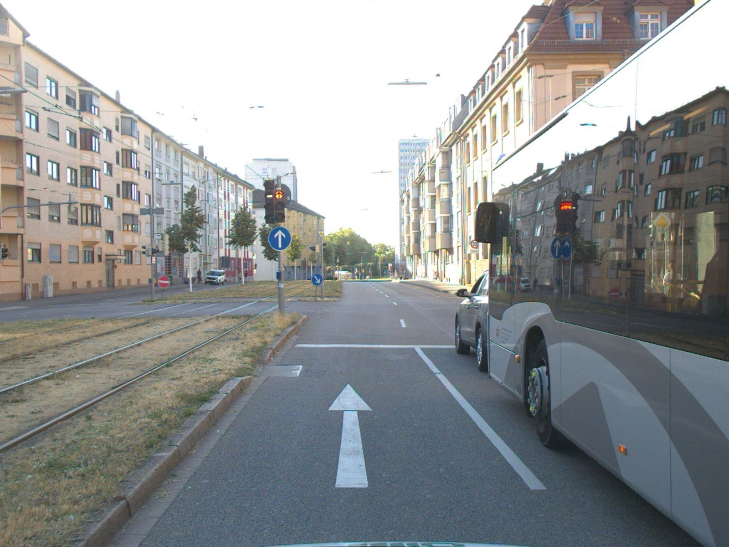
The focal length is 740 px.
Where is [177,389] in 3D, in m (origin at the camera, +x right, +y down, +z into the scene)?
(-2.35, 1.38, 9.26)

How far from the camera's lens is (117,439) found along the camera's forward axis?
6472 mm

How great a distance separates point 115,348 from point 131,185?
5494 centimetres

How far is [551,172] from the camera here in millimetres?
6503

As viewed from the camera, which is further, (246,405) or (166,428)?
(246,405)

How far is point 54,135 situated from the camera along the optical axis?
5193 centimetres

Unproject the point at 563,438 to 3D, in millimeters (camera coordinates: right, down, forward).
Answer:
(1696, 1337, 6269)

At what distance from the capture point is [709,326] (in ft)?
11.7

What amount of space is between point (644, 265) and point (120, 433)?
4.71m

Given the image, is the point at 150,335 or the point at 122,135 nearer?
the point at 150,335

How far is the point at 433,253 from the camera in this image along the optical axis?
3084 inches

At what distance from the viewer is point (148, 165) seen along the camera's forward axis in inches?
2930

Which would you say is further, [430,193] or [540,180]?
[430,193]

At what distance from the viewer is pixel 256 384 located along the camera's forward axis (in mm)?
10098

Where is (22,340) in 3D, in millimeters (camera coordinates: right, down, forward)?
(-7915, 1470, 17056)

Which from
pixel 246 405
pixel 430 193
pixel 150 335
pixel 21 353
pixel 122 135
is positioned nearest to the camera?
pixel 246 405

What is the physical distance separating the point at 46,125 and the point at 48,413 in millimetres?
47406

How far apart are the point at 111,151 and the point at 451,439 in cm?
6193

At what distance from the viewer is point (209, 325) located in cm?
2115

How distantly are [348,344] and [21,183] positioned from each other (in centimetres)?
3639

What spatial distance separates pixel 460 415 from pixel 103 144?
59.2 meters

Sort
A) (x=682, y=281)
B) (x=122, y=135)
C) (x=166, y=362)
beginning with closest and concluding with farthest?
(x=682, y=281) < (x=166, y=362) < (x=122, y=135)

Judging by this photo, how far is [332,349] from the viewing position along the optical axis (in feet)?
48.3
